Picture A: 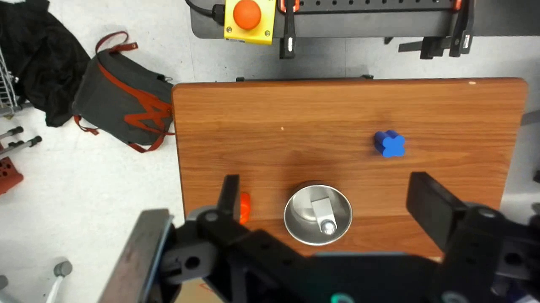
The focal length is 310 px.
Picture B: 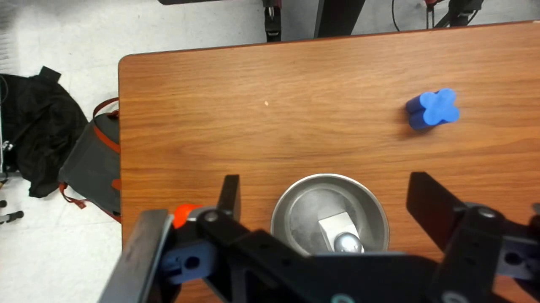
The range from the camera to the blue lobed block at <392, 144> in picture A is 508 millimetres.
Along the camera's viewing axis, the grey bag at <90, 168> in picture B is 1075 millimetres out.
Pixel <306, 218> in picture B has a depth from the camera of 369 millimetres.
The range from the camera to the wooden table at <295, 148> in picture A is 558 millimetres.
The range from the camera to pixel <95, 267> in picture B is 1171 millimetres.
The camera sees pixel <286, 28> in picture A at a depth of 467 millimetres.
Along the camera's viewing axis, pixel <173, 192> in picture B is 389 millimetres out.
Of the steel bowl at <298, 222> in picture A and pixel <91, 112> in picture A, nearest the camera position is the steel bowl at <298, 222> in picture A.
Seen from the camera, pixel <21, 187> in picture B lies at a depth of 1199 millimetres.
